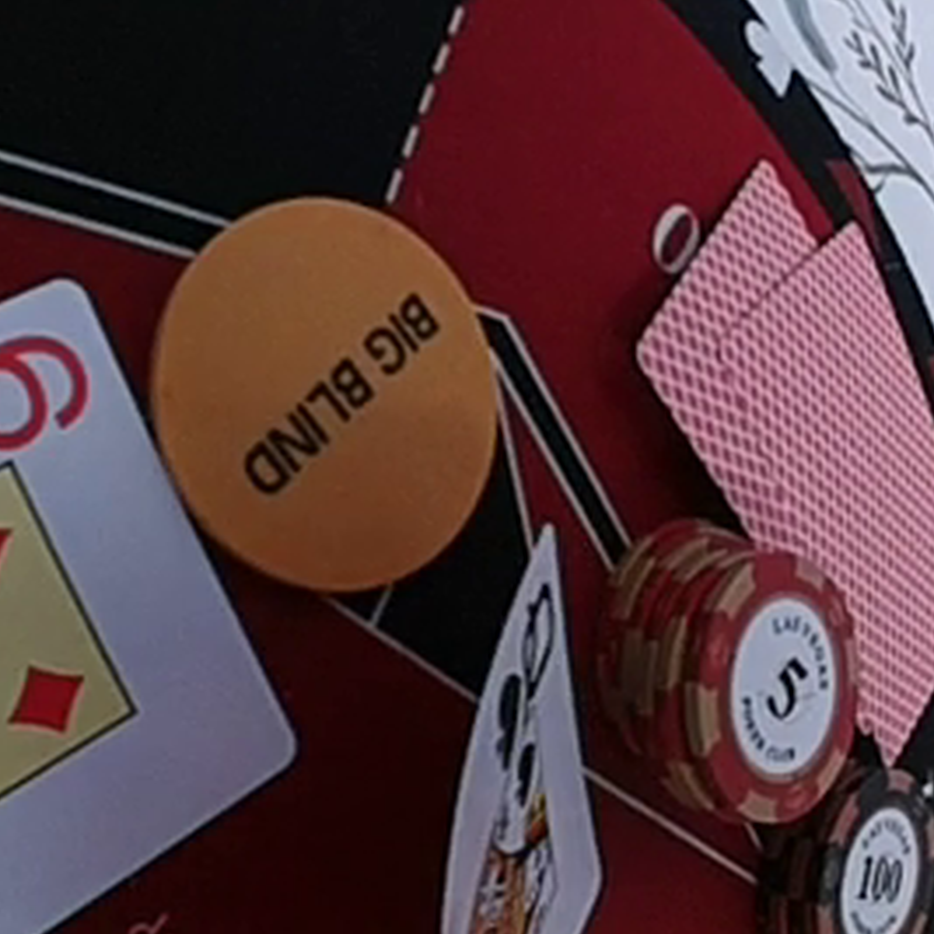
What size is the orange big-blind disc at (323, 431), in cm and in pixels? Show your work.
Real size ≈ 4.8 cm
Edge pixels: (323, 201), (323, 589)
Apparent size = 589 - 201 = 388 px
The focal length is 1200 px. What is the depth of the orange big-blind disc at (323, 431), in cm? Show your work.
Distance = focal length · real size / apparent size = 1200 · 4.8 / 388 = 14.8 cm
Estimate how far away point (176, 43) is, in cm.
13.8
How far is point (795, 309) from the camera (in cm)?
20.2
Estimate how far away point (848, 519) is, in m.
0.205
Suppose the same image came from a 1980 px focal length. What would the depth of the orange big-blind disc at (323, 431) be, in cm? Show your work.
Distance = focal length · real size / apparent size = 1980 · 4.8 / 388 = 24.5 cm
